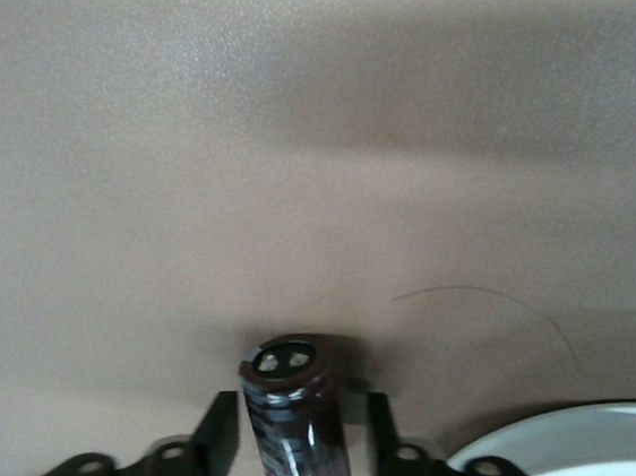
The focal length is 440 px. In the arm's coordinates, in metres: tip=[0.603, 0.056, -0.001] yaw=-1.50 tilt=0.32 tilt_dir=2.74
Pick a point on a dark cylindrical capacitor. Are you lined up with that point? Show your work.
Dark cylindrical capacitor: pixel (295, 435)
Spot straight below the gripper: (300, 430)
Error right in the picture: about 0.004 m
Error up in the picture: about 0.019 m
Picture right, in the arm's axes = (cos(yaw), sin(yaw)) = (cos(-1.50), sin(-1.50)) = (0.071, -0.997)
Picture up, in the arm's axes = (-sin(yaw), cos(yaw)) = (0.997, 0.071)
Move = error right * picture right + error up * picture up = 0.004 * (0.071, -0.997) + 0.019 * (0.997, 0.071) = (0.019, -0.003) m
Target = tip + move = (0.603, 0.056) + (0.019, -0.003) = (0.622, 0.053) m
Length of the move = sqrt(0.019^2 + (-0.003)^2) = 0.019 m
Lined up (within 0.02 m)? 0.019 < 0.02, so yes
